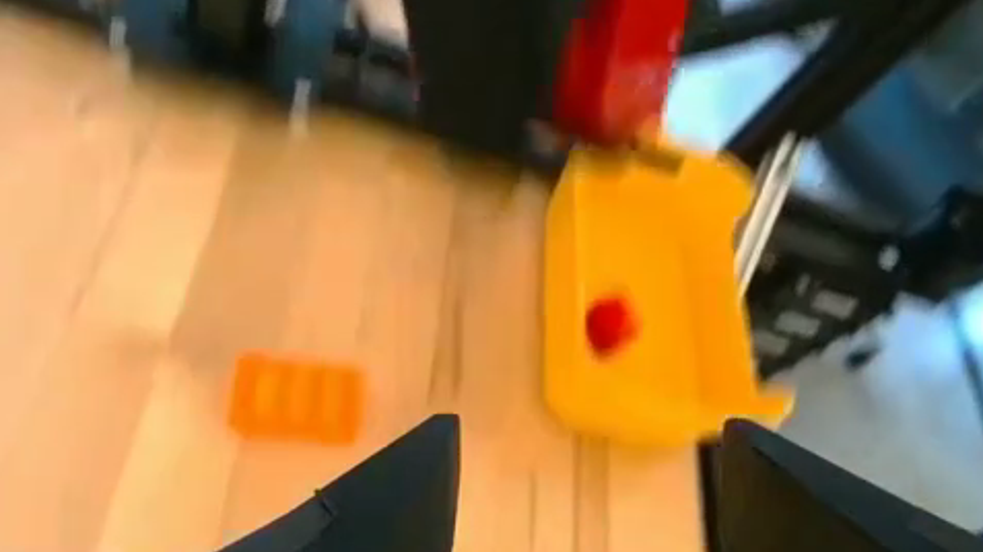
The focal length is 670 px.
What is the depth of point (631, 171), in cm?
50.3
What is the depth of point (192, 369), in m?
0.344
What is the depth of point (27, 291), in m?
0.329
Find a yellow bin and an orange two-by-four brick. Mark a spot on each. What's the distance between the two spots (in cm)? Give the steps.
Yellow bin: pixel (646, 213), depth ≈ 53.0 cm
Orange two-by-four brick: pixel (297, 398), depth ≈ 34.0 cm
Difference in the image plane ≈ 24.8 cm
Depth difference = 53.0 - 34.0 = 19.0 cm
Distance = sqrt(difference in the image plane^2 + depth difference^2) = sqrt(24.8^2 + 19.0^2) = 31.2 cm
